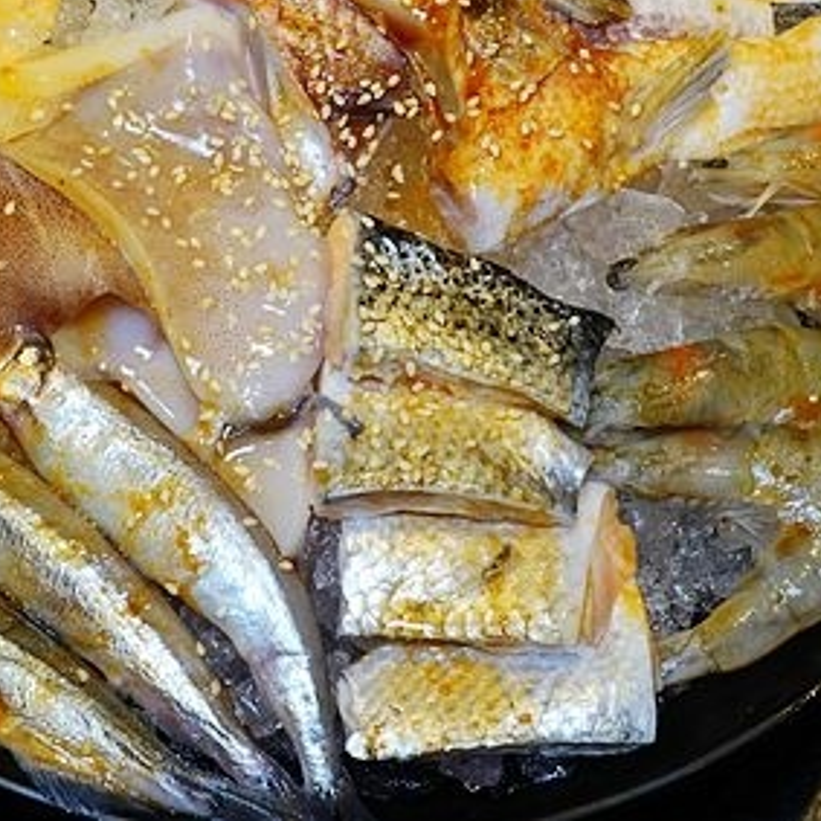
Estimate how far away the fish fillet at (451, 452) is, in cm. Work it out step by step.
Endpoints: (315, 435), (588, 451)
Physical span: about 6.5 cm
Span in pixels = sqrt((588 - 315)^2 + (451 - 435)^2) = 273 px
Focal length: about 2250 px
Depth = focal length * physical span / span in pixels = 2250 * 6.5 / 273 = 53.6 cm
